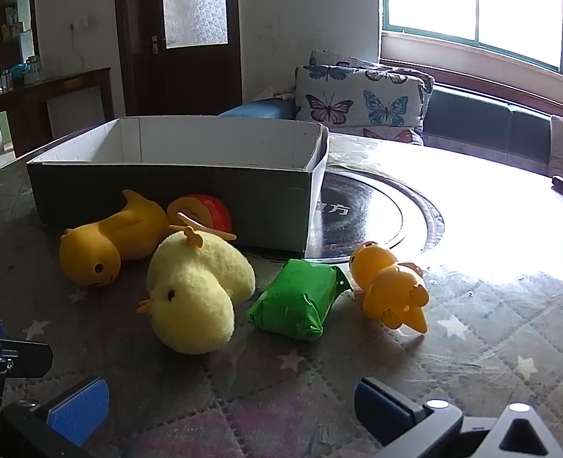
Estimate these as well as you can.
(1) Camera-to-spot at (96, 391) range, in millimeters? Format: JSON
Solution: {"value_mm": 103}
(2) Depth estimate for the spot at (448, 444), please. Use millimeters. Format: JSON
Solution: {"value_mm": 74}
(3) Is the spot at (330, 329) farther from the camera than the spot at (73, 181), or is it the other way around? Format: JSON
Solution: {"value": "spot at (73, 181)"}
